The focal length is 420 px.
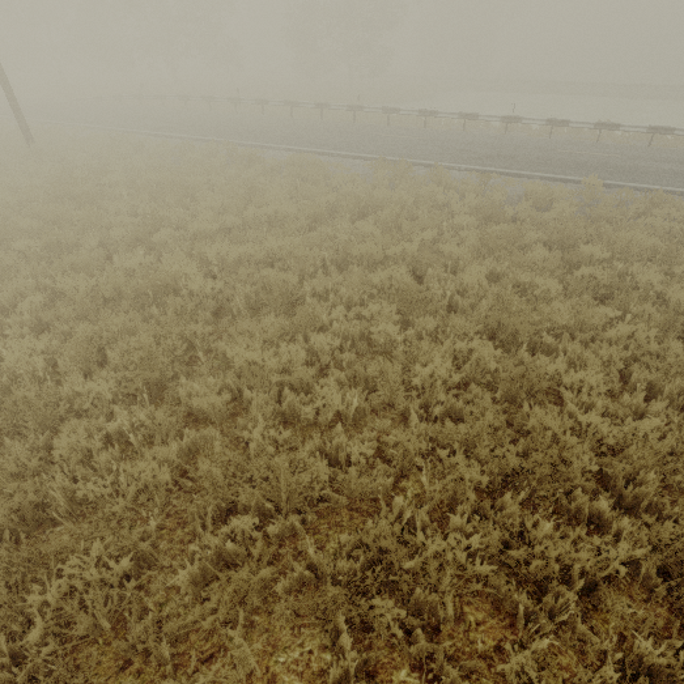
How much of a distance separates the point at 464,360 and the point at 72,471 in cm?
461

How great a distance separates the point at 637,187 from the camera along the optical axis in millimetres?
11918

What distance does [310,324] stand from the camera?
6.11 m

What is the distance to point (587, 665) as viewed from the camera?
2.88m

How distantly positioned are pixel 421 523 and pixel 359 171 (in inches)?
507

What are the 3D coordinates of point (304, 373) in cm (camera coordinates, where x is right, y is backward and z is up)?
(-44, -511, -38)

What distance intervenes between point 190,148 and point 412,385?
45.8ft

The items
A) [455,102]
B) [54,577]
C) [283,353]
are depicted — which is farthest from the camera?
[455,102]

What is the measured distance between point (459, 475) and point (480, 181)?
10.6 metres

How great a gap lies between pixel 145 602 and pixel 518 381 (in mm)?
4276

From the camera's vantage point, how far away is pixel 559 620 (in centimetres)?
296

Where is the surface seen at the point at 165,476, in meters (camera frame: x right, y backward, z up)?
(-1.51, -3.71, -1.16)

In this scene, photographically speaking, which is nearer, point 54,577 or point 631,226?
point 54,577

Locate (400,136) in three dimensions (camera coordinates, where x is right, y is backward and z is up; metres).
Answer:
(2.61, -18.13, 8.90)

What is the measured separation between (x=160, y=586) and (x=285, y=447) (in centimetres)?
156

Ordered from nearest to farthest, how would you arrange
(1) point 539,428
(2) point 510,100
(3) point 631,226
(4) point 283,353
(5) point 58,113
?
(1) point 539,428, (4) point 283,353, (3) point 631,226, (5) point 58,113, (2) point 510,100

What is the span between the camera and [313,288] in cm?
722

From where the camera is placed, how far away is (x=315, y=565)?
3.51 m

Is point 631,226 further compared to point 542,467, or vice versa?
point 631,226

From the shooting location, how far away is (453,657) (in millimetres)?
2980

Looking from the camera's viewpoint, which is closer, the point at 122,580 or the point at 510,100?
the point at 122,580

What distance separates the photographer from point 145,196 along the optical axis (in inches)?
430

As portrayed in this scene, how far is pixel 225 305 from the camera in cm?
685
